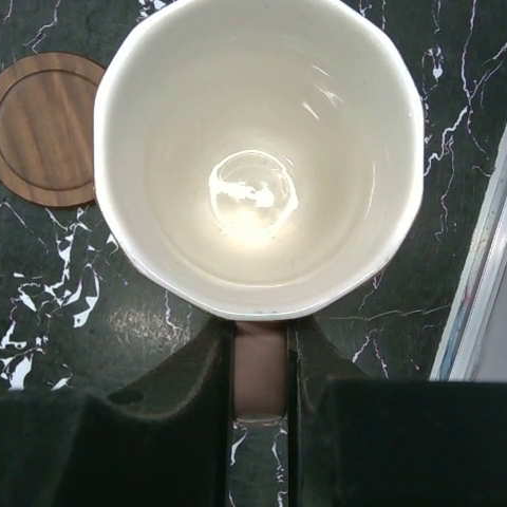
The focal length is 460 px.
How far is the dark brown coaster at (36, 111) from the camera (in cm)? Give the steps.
Real size ≈ 8.5 cm
Opposite edges: (33, 200), (44, 53)
Size in the image = √((44 − 33)² + (200 − 53)²) = 147 px
Distance from the camera = focal length × real size / size in the image = 460 × 8.5 / 147 = 26.6 cm
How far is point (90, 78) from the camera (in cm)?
26.2
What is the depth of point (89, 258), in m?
0.275
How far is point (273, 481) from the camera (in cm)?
29.0
